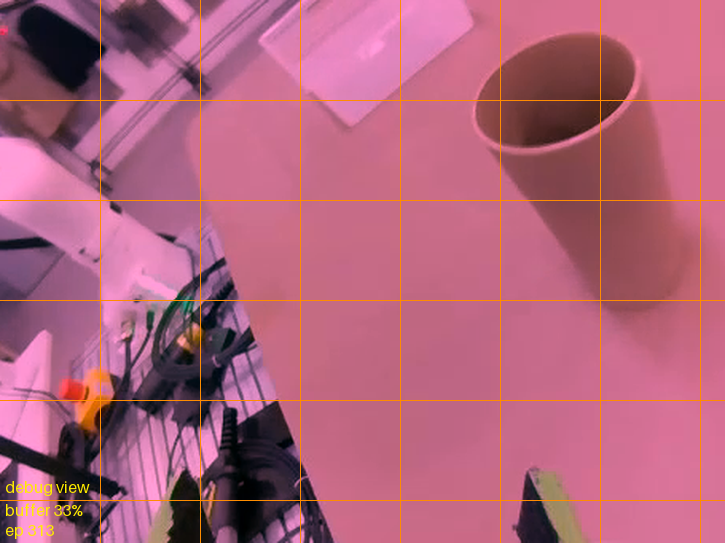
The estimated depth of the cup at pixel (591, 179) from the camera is 24 centimetres.
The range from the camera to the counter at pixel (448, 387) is 39 centimetres.
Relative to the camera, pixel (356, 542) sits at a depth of 36 centimetres.
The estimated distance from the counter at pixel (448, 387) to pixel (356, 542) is 12 centimetres.
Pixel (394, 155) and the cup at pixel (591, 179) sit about 34 centimetres from each other.
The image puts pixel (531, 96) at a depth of 30 centimetres.
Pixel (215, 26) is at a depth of 378 centimetres.
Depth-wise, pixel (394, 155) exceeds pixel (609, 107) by 28 centimetres.
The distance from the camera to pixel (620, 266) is 30 centimetres.
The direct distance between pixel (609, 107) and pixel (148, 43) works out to 402 centimetres.
